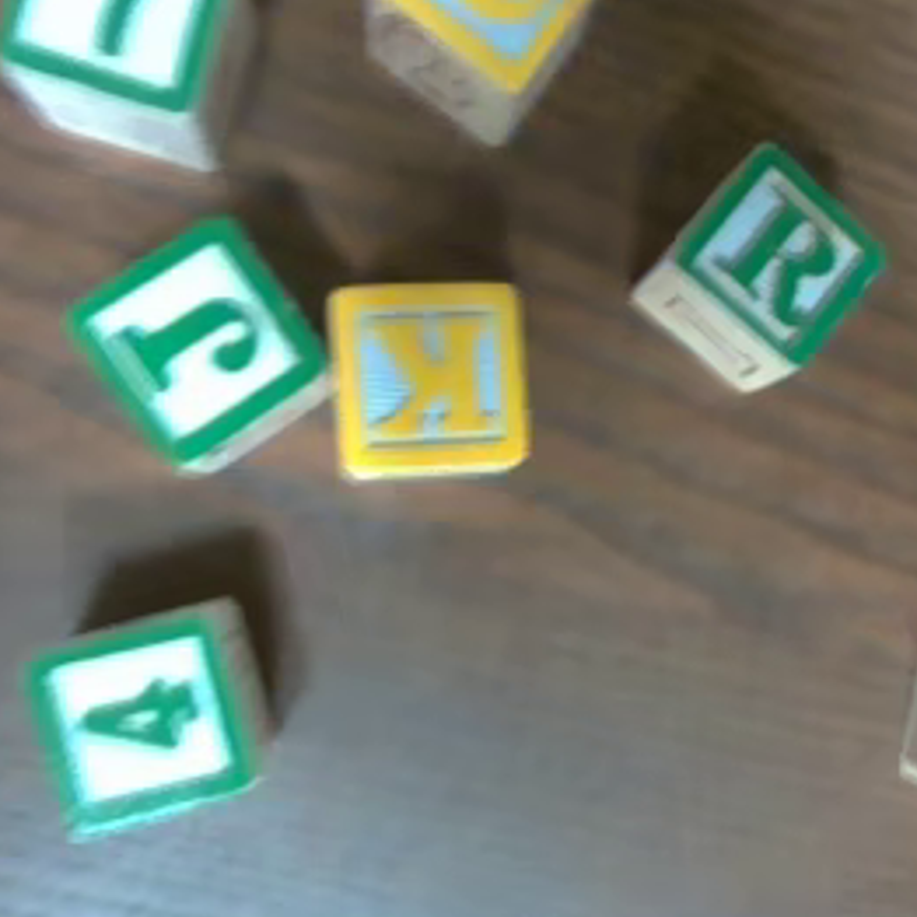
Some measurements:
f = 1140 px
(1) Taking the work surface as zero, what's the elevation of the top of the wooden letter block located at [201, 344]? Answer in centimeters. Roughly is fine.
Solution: ~3 cm
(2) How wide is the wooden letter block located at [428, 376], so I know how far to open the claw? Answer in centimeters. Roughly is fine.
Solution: ~3 cm
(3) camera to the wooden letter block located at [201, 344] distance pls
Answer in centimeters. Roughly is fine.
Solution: ~18 cm
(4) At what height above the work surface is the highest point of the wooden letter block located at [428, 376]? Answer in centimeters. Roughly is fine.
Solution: ~3 cm
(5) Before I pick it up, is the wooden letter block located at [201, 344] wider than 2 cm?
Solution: yep
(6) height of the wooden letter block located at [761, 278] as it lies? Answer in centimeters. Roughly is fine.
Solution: ~3 cm
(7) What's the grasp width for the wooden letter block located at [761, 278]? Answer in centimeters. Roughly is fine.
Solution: ~4 cm
